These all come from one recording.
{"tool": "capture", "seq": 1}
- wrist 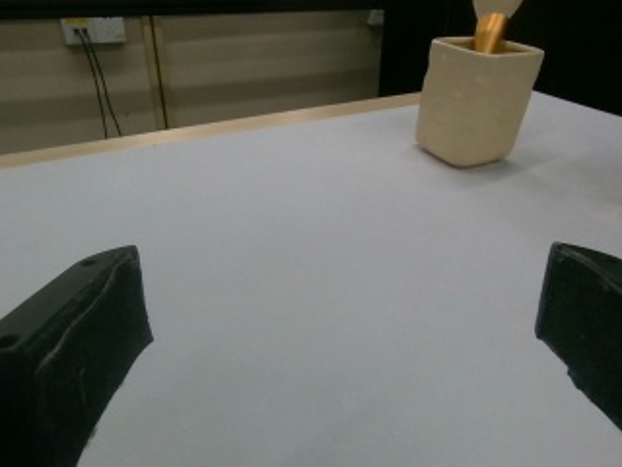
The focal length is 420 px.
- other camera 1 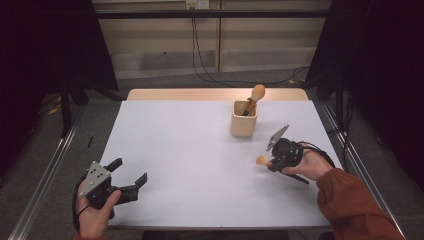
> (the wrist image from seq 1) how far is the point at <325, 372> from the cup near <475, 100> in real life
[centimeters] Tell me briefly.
Approximately 29.0 cm.
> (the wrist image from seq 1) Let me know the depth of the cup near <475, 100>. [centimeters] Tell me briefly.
Close to 38.3 cm.
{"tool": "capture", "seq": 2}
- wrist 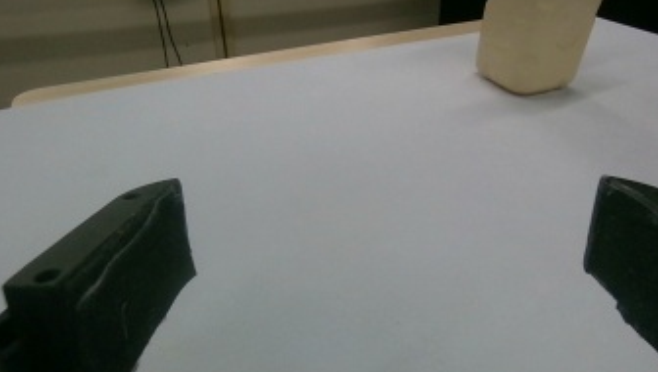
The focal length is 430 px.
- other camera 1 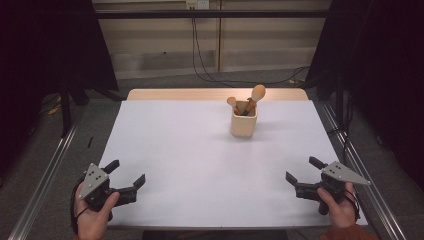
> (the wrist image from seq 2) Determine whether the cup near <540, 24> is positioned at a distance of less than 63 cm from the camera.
yes
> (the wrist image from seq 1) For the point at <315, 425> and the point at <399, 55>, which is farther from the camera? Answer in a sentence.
The point at <399, 55> is further.
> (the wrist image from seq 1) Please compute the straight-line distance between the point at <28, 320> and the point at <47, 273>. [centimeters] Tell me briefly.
Close to 24.1 cm.
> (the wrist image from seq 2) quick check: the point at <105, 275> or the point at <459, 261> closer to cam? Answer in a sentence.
The point at <105, 275> is nearer.
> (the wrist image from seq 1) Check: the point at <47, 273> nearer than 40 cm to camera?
yes
